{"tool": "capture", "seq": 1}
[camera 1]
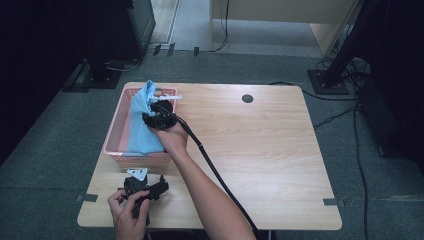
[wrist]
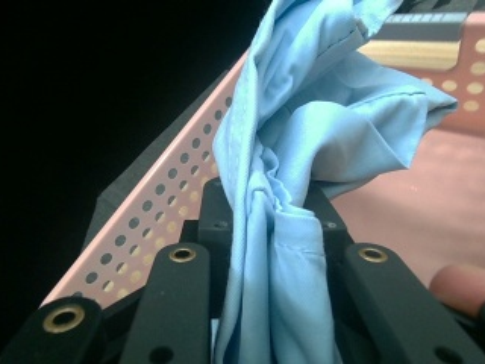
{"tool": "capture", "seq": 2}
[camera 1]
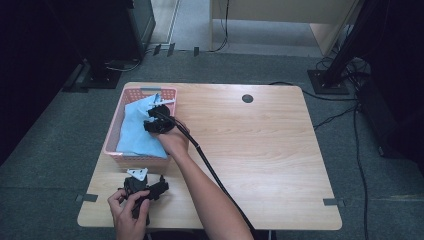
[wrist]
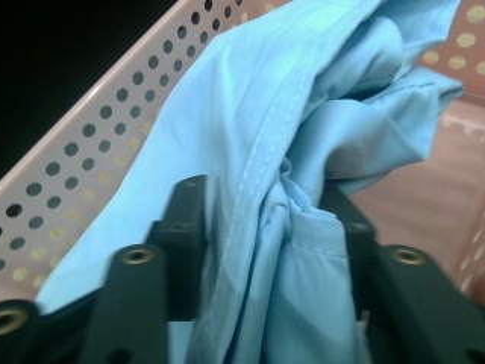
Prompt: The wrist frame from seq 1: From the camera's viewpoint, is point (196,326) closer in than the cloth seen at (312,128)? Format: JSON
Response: {"value": true}

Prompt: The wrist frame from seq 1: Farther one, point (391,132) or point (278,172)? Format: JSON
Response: {"value": "point (391,132)"}

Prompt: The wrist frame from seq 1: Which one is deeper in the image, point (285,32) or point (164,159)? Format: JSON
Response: {"value": "point (164,159)"}

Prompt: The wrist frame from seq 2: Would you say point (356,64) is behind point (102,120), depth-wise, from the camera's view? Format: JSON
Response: {"value": false}

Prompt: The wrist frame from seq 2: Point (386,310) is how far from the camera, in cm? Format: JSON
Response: {"value_cm": 6.3}

